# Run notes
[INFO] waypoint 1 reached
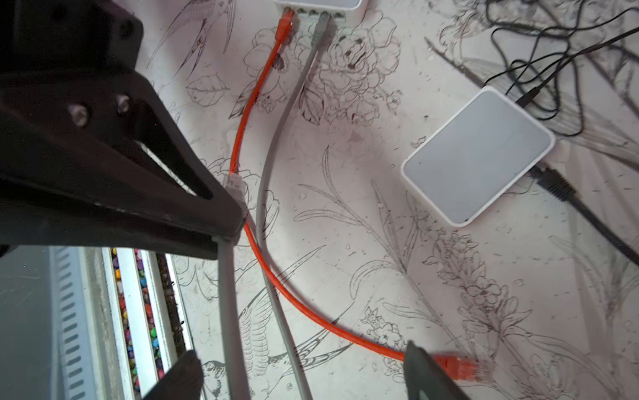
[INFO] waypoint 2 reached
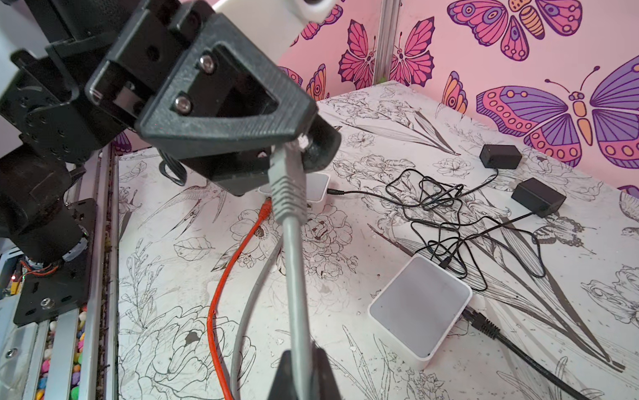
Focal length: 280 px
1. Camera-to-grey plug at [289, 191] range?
9.9 centimetres
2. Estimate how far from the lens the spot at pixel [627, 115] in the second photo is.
44.9 centimetres
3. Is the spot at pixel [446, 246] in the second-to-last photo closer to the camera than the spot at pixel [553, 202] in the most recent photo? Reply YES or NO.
YES
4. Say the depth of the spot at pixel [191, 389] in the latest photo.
25.7 centimetres
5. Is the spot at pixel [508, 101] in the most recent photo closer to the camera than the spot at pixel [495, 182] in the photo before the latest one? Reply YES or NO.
NO
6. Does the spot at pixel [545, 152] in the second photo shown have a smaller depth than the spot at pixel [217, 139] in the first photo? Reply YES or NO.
NO
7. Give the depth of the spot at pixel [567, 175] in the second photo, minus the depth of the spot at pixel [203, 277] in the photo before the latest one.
21.0 centimetres
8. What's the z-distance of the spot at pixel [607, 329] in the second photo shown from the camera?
30.7 centimetres
